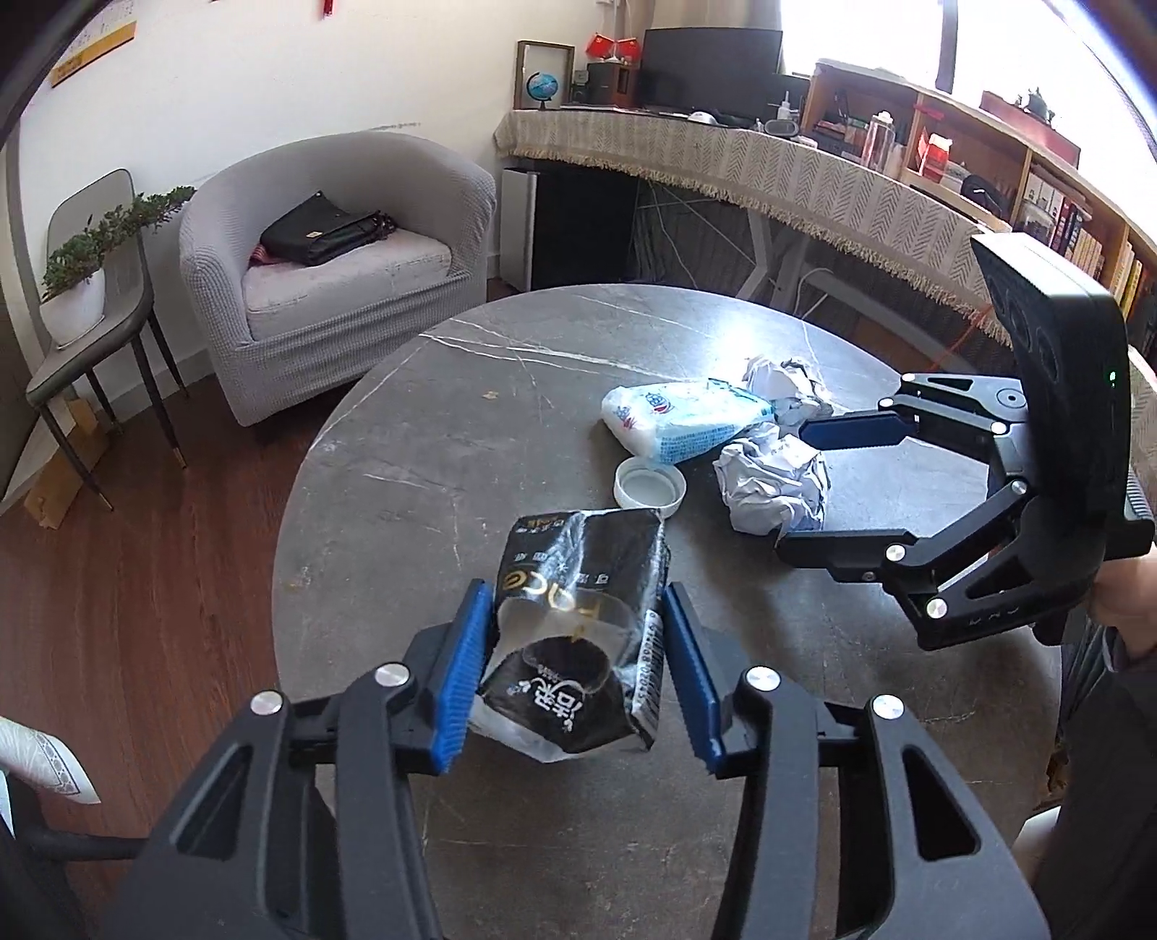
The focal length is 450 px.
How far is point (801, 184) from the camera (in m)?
0.661
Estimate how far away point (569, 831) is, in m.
0.101
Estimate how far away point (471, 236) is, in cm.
88.0
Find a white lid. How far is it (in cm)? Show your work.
Pixel: (644, 484)
Endpoints: (614, 478), (684, 495)
Apparent size = √((684 - 614)² + (495 - 478)²) = 72 px
Real size ≈ 3.1 cm
Depth = focal length × real size / apparent size = 450 × 3.1 / 72 = 19.4 cm
